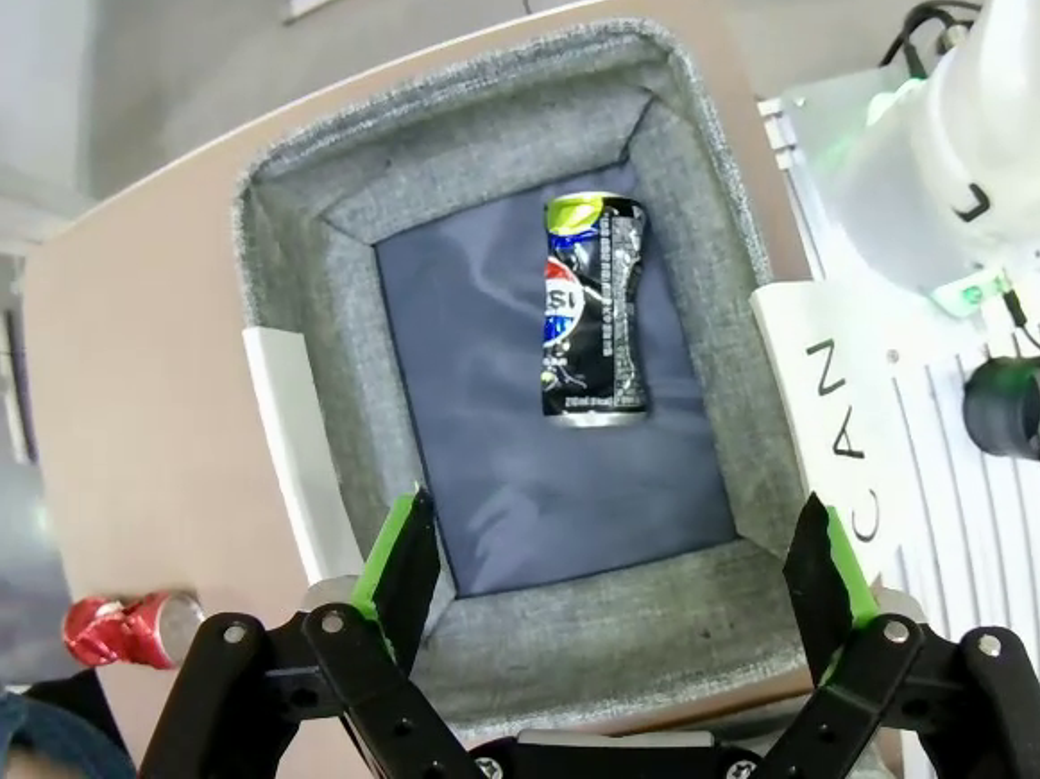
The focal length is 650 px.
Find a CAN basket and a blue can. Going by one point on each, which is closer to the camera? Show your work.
CAN basket: at (496, 188), depth: about 35.1 cm
Blue can: at (593, 303), depth: about 30.7 cm
Compare the depths: 30.7 < 35.1
Answer: blue can
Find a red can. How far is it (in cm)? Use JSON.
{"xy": [135, 631], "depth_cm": 34.4}
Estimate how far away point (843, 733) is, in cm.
7.3
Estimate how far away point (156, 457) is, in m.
0.40
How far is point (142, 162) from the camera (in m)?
1.45
